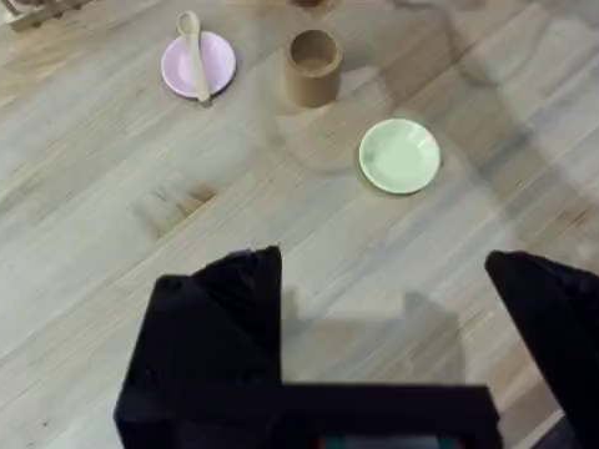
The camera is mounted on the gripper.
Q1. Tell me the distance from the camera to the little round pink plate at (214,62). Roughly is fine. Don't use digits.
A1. forty-nine centimetres

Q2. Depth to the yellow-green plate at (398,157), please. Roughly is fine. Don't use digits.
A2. forty-six centimetres

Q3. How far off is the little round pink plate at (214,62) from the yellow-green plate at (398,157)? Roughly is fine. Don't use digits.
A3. twenty-two centimetres

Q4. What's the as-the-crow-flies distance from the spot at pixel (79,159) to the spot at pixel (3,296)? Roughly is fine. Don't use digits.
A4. fifteen centimetres

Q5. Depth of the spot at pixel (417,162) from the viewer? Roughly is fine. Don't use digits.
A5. forty-six centimetres

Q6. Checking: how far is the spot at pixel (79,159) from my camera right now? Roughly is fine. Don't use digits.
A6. forty-six centimetres

